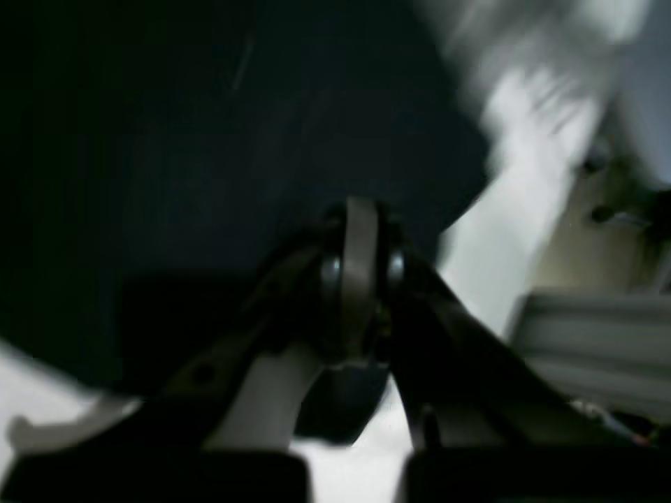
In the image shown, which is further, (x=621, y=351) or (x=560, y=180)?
(x=560, y=180)

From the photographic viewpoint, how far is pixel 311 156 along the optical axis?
0.21 m

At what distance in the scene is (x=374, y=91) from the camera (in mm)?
233

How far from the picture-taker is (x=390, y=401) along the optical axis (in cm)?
22.3

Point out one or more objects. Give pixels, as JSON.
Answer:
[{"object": "dark t-shirt", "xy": [178, 174]}]

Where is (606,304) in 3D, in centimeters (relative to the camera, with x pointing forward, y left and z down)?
(23.8, -17.7, 3.5)

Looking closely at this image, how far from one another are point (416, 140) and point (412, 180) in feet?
0.09

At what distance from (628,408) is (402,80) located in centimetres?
24.1

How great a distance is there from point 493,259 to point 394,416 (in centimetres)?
13.7

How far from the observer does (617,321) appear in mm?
228

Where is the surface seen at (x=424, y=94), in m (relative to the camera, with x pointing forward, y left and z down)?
(0.251, -0.060, -0.104)

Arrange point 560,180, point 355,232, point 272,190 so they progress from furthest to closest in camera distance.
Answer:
1. point 560,180
2. point 272,190
3. point 355,232

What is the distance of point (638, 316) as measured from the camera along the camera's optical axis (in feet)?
0.72

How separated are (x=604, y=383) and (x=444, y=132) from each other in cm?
18.9

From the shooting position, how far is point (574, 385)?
0.24 metres

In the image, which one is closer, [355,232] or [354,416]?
[355,232]

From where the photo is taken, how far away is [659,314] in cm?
21.0

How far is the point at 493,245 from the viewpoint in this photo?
0.28 m
